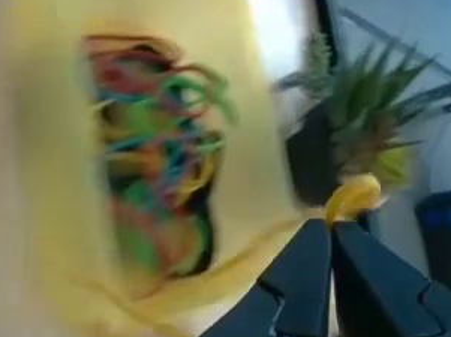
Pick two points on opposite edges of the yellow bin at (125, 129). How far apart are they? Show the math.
Physical span ≈ 13.7 cm
Opposite edges: (21, 143), (273, 111)
Apparent span = √((273 − 21)² + (143 − 111)²) = 254 px
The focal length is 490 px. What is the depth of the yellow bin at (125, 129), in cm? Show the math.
Distance from the camera = focal length × physical span ÷ apparent span = 490 × 13.7 ÷ 254 = 26.4 cm
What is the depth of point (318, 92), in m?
0.46
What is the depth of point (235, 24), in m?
0.31
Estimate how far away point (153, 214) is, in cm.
26.1
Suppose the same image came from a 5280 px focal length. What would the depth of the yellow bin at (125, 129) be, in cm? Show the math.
Distance from the camera = focal length × physical span ÷ apparent span = 5280 × 13.7 ÷ 254 = 284.8 cm
